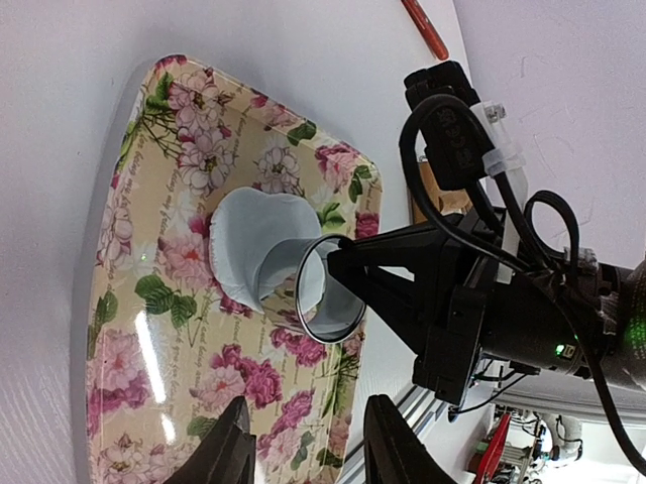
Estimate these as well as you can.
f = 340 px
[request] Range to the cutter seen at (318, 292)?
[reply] 200 mm
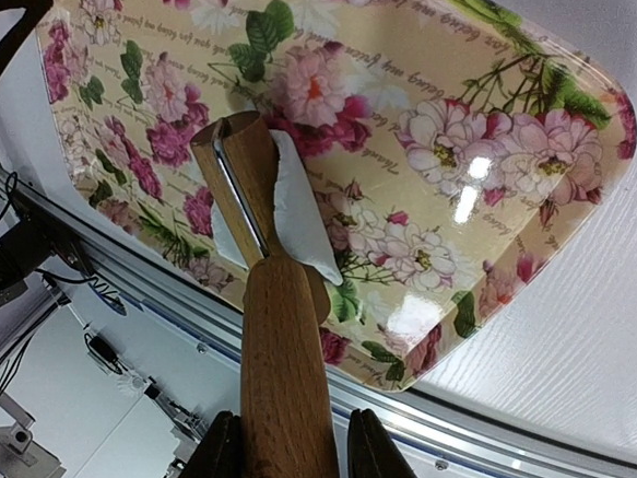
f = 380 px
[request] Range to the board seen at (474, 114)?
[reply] 104 mm
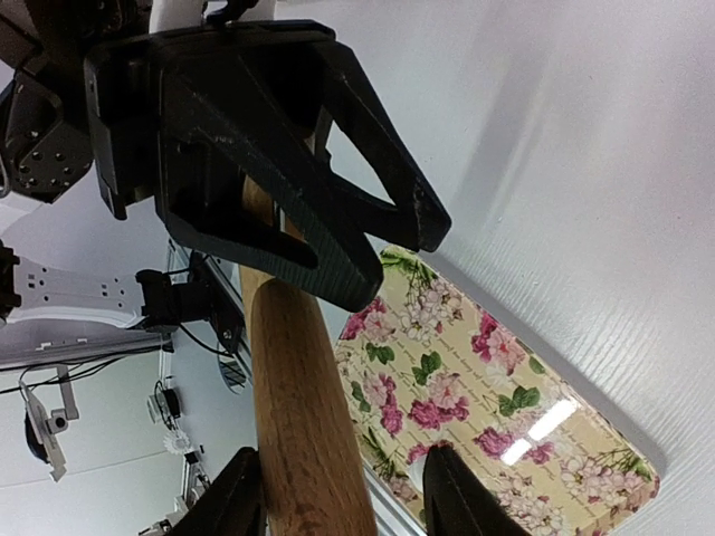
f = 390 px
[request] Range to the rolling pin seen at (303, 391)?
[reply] 89 mm
